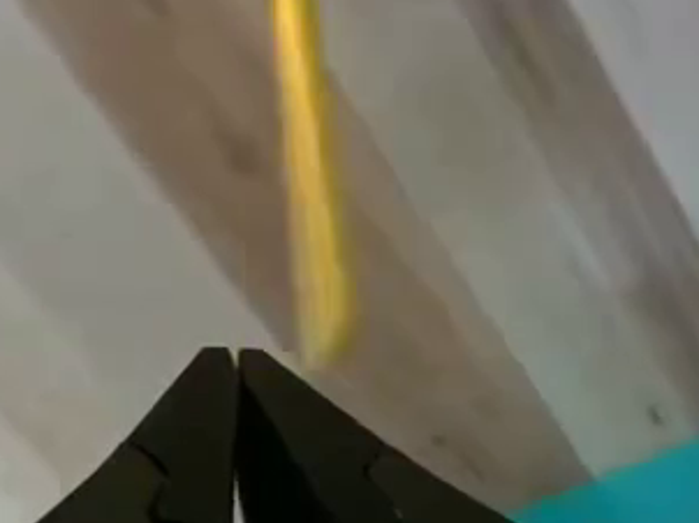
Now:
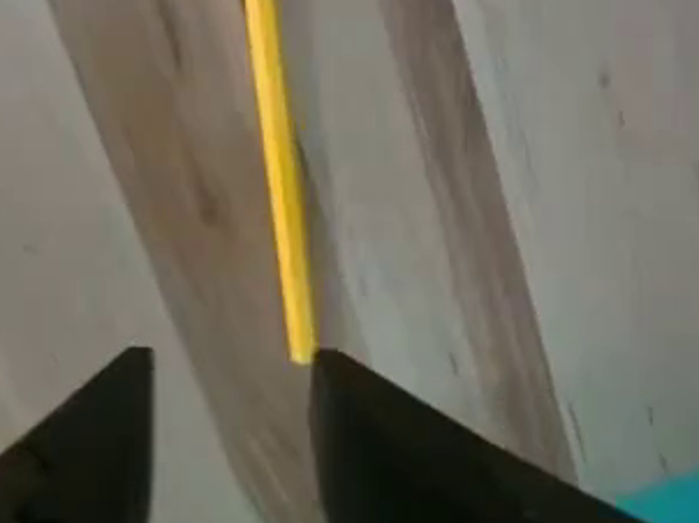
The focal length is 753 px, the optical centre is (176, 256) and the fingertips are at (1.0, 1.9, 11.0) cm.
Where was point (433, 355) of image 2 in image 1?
[549, 262]
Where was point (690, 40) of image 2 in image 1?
out of view
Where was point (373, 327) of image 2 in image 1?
[464, 250]
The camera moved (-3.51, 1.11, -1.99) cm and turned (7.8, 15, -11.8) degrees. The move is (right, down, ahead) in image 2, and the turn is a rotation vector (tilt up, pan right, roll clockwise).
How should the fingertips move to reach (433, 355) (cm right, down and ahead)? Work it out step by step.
In image 1: (549, 262)
Lens distortion: small
Corrected for the turn = (549, 262) rotated by (-7.8, -15, 11.8) degrees = (314, 412)
Disparity in x = 314 − 433 = -119 px
Pixels from centre = 314 − 176 = 138 px
Depth = (focal length × move right − pixels from centre × move ahead) / disparity = (753 × (-3.51) − 138 × (-1.99)) / (-119) = (-2643.03 − (-274.62)) / (-119) = -2368.41 / (-119) = 19.9 cm
Right of the camera = (x − centre x) × depth / focal length = (433 − 176) × 19.9 / 753 = 6.8 cm
Down from the camera = (y − centre y) × depth / focal length = (355 − 256) × 19.9 / 753 = 2.6 cm
From the fingertips = (right, down, depth) − fingertips = (6.8, 2.6, 19.9) − (1.0, 1.9, 11.0) = (5.8, 0.7, 8.9) cm
Would the fingertips close on that exact spot? no
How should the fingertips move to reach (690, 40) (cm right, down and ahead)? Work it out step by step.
In image 1: out of view, so can't triangulate
Depth ≈ 17.9 cm
Right of the camera ≈ 12.4 cm
Down from the camera ≈ -5.2 cm
From the fingertips = (right, down, depth) − fingertips = (12.4, -5.2, 17.9) − (1.0, 1.9, 11.0) = (11.4, -7.1, 6.9) cm
Would the fingertips close on that exact spot? no
